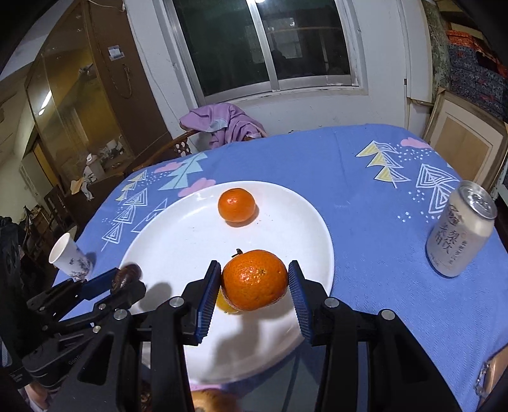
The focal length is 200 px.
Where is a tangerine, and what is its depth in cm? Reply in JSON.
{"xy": [254, 279], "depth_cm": 10.8}
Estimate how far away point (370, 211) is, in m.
0.225
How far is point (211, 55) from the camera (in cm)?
97.7
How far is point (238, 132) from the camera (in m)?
0.850
